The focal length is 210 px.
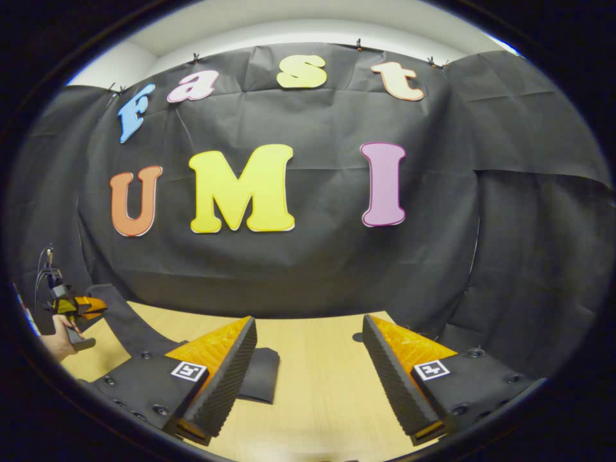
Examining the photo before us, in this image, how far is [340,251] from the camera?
0.708m

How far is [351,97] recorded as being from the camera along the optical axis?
2.310 ft

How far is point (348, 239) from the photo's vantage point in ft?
2.303

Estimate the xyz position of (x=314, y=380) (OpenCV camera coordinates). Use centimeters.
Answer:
(1.7, 44.9, 40.8)

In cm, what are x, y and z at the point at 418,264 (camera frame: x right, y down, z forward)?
(42.8, 14.3, 70.4)

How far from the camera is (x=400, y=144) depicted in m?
0.683

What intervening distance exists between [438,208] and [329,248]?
0.472 metres

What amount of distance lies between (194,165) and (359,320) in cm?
93.6

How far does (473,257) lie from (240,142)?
1119mm

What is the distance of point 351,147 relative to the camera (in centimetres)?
69.6

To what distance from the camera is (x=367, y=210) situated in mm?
689

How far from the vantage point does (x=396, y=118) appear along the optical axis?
2.263 feet

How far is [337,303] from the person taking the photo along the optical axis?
2.414ft

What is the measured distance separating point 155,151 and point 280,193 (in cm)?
68.4
